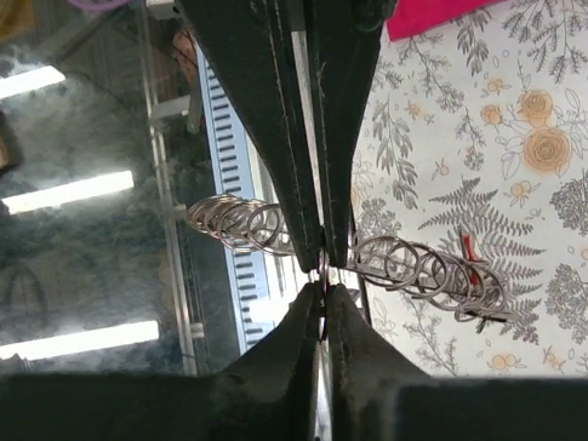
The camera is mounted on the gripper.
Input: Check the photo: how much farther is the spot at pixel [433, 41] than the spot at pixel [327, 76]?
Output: ~33.5 centimeters.
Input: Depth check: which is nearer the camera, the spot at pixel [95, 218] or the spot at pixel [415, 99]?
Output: The spot at pixel [415, 99].
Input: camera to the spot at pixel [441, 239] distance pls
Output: ~42.7 centimeters.
